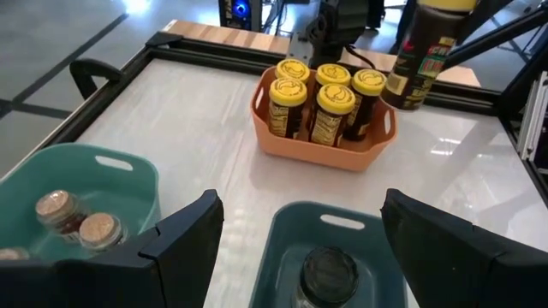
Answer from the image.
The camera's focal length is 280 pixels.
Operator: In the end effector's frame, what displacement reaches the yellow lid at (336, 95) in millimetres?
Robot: 67 right, then 7 up, then 272 forward
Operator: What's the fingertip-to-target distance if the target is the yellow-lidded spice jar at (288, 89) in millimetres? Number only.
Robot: 278
